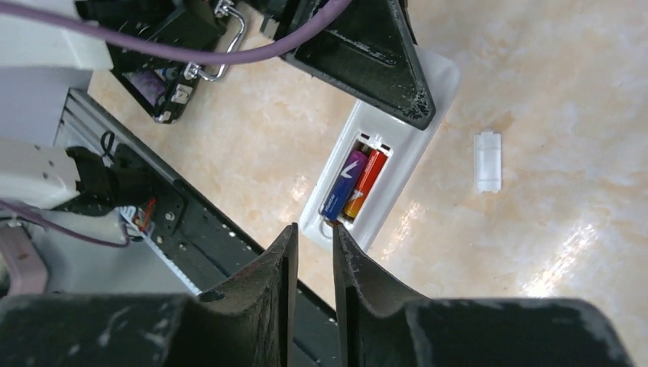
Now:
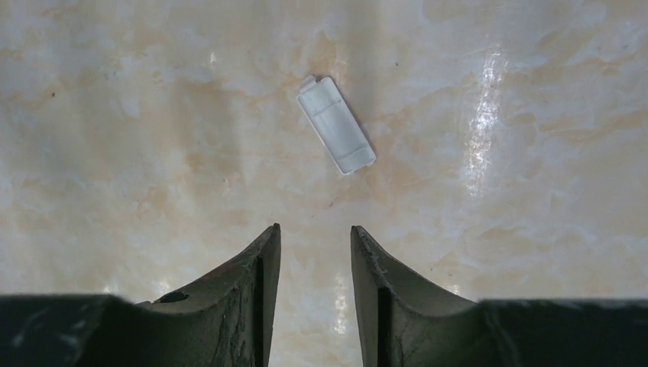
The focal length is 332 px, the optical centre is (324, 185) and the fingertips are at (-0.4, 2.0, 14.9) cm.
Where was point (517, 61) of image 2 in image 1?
[614, 176]
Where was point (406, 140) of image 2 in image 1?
[524, 189]
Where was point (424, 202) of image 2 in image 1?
[514, 230]
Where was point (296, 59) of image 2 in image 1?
[487, 117]
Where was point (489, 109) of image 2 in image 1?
[584, 195]
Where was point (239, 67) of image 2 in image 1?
[451, 106]
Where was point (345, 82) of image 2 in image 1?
[507, 141]
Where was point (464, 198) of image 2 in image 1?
[541, 240]
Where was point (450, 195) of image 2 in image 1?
[533, 234]
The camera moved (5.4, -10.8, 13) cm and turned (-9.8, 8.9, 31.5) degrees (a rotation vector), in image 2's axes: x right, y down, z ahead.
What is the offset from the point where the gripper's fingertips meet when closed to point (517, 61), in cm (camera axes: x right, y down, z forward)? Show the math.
Match in image 1: (614, 176)
Lens distortion: small
Corrected for the turn = (614, 176) rotated by (9.8, -8.9, -31.5) degrees = (490, -5)
Disparity in y = -5 - 61 = -66 px
Pixels from centre = -5 - 185 = -190 px
Depth = (focal length × move down - pixels from centre × move ahead) / disparity = (332 × (-10.8) - (-190) × 13) / (-66) = (-3585.6 - (-2470)) / (-66) = -1115.6 / (-66) = 16.9 cm
Right of the camera ≈ 10.0 cm
Down from the camera ≈ -6.4 cm
From the fingertips = (right, down, depth) - fingertips = (10.0, -6.4, 16.9) - (-0.4, 2.0, 14.9) = (10.4, -8.4, 2.0) cm
Is that point where the fingertips would close? no
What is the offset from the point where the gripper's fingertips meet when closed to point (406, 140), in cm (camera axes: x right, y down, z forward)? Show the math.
Match in image 1: (524, 189)
Lens distortion: small
Corrected for the turn = (524, 189) rotated by (9.8, -8.9, -31.5) degrees = (427, 48)
Disparity in y = 48 - 140 = -92 px
Pixels from centre = 48 - 185 = -137 px
Depth = (focal length × move down - pixels from centre × move ahead) / disparity = (332 × (-10.8) - (-137) × 13) / (-92) = (-3585.6 - (-1781)) / (-92) = -1804.6 / (-92) = 19.6 cm
Right of the camera = (x - centre x) × depth / focal length = (406 - 324) × 19.6 / 332 = 4.8 cm
Down from the camera = (y - centre y) × depth / focal length = (140 - 185) × 19.6 / 332 = -2.7 cm
From the fingertips = (right, down, depth) - fingertips = (4.8, -2.7, 19.6) - (-0.4, 2.0, 14.9) = (5.2, -4.7, 4.7) cm
Is that point where the fingertips would close? no
